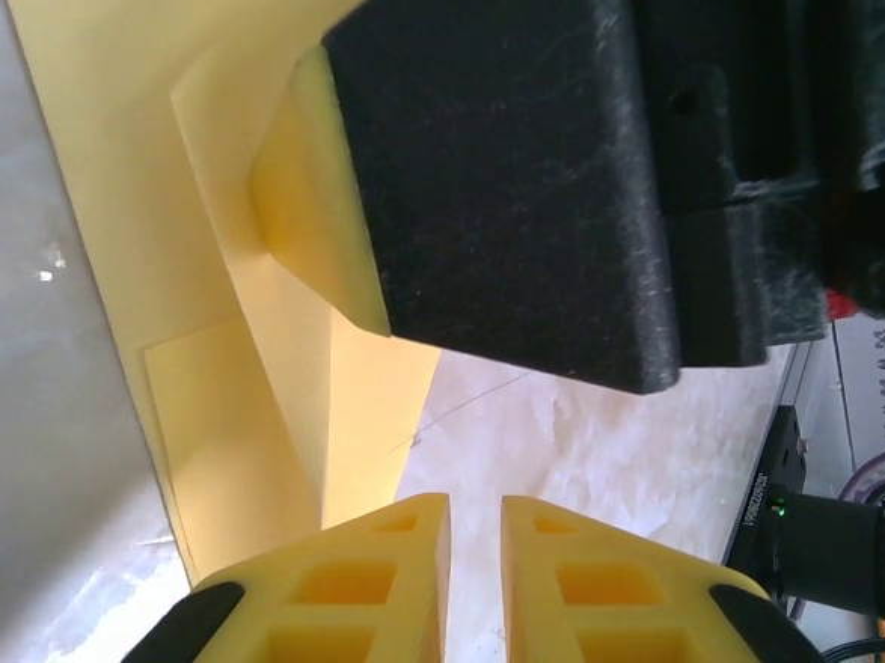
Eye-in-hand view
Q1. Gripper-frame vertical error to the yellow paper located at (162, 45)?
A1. 6.8 centimetres up

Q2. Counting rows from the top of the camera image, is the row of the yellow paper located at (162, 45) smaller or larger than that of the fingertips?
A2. smaller

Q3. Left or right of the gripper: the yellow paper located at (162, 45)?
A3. left

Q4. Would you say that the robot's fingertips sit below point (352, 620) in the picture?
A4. no

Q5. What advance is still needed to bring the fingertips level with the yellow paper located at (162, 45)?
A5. 4.7 centimetres

